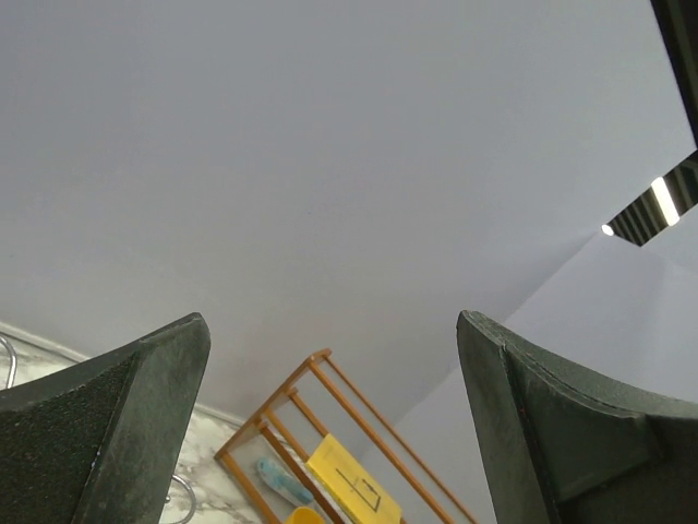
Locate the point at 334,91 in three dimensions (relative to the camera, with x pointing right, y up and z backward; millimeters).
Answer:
(-32, 298, -721)

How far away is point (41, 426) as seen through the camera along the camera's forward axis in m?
0.069

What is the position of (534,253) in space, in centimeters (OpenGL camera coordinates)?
(45.0, 3.4, -105.3)

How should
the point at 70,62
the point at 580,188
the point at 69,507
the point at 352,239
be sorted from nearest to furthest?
the point at 69,507
the point at 70,62
the point at 352,239
the point at 580,188

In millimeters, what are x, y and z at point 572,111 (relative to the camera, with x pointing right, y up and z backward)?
(452, 321, -874)

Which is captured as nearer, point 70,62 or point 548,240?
point 70,62

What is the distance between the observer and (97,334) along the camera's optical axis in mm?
811

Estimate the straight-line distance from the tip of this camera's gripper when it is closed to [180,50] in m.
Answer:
0.638

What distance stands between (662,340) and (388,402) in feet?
2.141

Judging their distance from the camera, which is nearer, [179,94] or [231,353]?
[179,94]

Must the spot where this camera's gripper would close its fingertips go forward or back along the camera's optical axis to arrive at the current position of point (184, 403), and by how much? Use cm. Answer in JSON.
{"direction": "back", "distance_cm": 2.2}

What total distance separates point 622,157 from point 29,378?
126.9cm

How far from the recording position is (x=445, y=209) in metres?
0.907

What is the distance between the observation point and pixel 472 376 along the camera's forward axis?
0.432 ft

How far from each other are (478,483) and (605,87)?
901mm

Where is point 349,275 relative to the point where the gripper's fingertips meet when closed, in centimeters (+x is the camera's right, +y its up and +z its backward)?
(0.0, 0.2, -77.3)

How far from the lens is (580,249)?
3.572ft

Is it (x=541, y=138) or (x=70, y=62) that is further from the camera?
(x=541, y=138)

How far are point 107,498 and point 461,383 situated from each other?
113.9 centimetres

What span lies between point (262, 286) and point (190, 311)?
0.149m

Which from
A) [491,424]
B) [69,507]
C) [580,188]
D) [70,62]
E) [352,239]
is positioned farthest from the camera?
[580,188]

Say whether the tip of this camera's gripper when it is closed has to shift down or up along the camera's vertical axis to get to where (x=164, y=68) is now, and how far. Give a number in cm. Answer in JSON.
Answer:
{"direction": "up", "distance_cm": 31.7}

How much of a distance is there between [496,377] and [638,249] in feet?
3.507

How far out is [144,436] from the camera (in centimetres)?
10.2

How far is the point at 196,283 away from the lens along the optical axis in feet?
2.703

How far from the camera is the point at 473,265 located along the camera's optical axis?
3.319 feet

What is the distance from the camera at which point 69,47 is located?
58.8 cm
